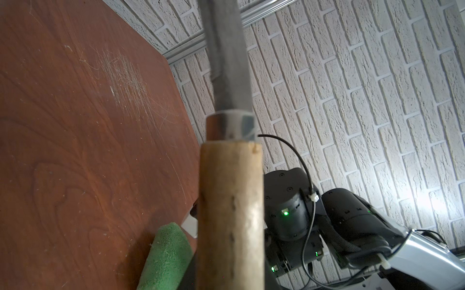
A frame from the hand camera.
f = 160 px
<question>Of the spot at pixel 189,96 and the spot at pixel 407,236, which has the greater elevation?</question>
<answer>spot at pixel 407,236</answer>
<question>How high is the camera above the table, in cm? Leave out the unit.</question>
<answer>18.2</answer>
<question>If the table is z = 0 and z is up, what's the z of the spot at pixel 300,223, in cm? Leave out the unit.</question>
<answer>20.3</answer>
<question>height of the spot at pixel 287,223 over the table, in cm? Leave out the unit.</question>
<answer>18.9</answer>
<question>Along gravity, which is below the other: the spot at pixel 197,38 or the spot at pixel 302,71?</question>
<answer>spot at pixel 197,38</answer>
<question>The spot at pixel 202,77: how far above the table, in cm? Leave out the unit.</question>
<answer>9.1</answer>
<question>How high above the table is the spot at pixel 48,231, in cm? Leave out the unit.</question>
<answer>0.0</answer>
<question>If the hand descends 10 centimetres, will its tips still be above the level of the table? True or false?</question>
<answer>true</answer>
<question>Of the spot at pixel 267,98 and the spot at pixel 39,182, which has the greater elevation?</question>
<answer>spot at pixel 267,98</answer>
